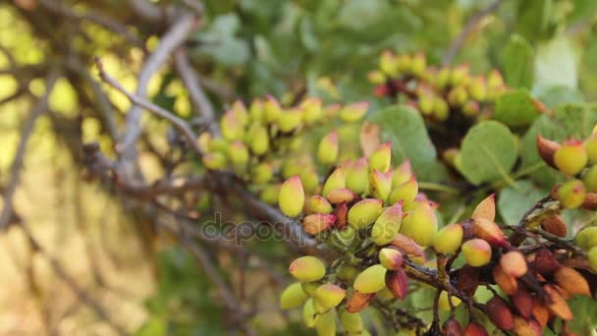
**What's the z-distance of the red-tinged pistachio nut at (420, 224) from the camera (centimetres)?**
Approximately 41.9 cm.

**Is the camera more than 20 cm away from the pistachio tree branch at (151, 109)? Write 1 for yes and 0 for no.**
1

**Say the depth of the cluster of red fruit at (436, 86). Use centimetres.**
Approximately 58.7 cm.

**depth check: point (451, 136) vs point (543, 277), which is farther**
Point (451, 136).

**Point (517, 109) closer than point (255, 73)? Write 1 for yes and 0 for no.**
1

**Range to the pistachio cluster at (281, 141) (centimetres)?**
Approximately 54.1 cm.

